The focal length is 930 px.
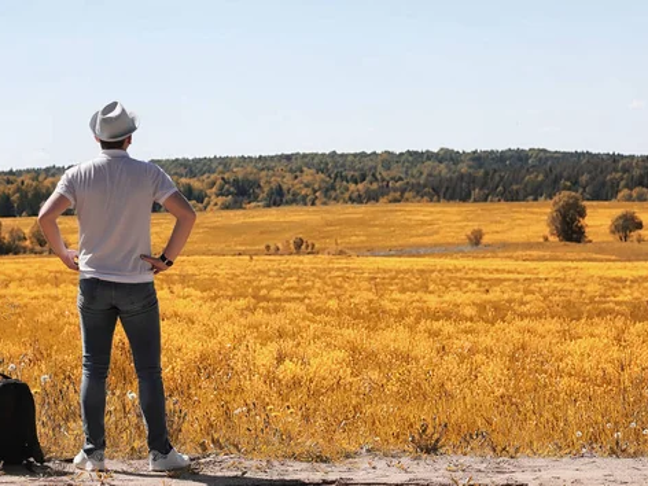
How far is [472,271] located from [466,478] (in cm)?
4621

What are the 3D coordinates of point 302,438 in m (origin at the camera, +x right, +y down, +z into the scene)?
(-0.14, 1.28, 6.05)

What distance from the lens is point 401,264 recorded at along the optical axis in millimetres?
60019

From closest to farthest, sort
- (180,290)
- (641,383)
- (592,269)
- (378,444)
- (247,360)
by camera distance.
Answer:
(378,444)
(641,383)
(247,360)
(180,290)
(592,269)

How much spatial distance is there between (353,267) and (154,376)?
5041 centimetres

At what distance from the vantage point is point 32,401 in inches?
220

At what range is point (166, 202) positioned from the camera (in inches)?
211

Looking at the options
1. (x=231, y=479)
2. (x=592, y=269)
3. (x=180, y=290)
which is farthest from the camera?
(x=592, y=269)

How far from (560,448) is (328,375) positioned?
16.5ft

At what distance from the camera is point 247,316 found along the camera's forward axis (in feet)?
75.1

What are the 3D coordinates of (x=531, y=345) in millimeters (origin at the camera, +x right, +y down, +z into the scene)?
(3697, 1820, 16601)

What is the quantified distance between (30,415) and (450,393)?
16.6 feet

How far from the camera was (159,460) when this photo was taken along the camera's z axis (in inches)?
213

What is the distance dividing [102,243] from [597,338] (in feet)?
47.5

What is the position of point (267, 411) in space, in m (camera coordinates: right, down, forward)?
(-0.42, 1.24, 6.84)

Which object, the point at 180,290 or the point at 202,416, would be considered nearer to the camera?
the point at 202,416

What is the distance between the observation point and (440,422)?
704cm

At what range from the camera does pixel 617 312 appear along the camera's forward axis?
83.6ft

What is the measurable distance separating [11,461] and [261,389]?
4062 mm

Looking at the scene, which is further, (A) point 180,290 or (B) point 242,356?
(A) point 180,290

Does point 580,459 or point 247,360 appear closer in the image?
point 580,459

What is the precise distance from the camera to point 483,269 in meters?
52.4

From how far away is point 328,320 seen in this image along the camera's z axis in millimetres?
21622
